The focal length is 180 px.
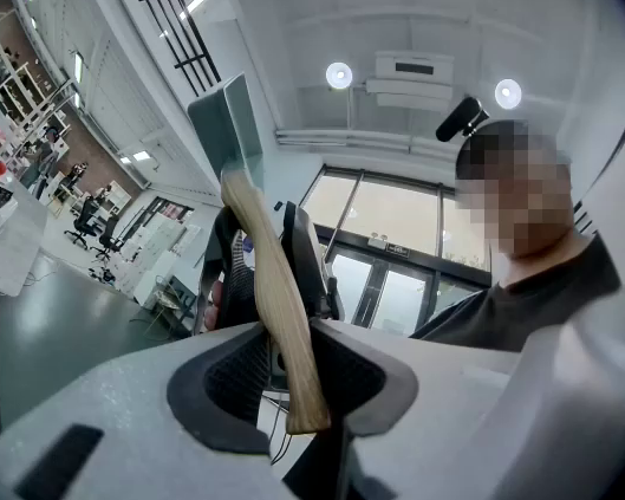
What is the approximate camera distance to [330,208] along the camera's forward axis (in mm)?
3206

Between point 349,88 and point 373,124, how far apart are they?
3.167 feet

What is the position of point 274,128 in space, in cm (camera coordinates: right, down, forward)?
(-85.1, -292.7, 366.3)

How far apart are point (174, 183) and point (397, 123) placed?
5.819 m

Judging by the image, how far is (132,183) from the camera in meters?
4.355

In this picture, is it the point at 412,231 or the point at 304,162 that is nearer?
the point at 412,231

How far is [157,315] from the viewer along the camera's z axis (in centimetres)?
201.3

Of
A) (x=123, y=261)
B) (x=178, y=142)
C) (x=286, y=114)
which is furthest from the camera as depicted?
(x=286, y=114)

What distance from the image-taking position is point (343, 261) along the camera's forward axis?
267.3 cm

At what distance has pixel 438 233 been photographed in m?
2.584

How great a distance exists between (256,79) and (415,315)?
503.9 cm

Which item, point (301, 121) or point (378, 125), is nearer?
point (378, 125)

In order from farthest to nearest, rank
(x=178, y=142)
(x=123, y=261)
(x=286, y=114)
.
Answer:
(x=286, y=114), (x=123, y=261), (x=178, y=142)

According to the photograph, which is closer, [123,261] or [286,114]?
[123,261]

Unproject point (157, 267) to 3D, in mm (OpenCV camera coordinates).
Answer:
(-2483, 338, 2277)

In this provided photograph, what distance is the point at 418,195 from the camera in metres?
3.046

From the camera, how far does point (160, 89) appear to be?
121.0 cm

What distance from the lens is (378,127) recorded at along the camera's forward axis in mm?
3297

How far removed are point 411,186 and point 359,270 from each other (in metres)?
2.061

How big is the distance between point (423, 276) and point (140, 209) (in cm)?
783.2

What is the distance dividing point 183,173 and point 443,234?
5.237 metres

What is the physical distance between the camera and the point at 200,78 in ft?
5.544

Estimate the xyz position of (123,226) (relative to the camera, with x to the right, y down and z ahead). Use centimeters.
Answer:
(-632.7, -67.8, 406.5)
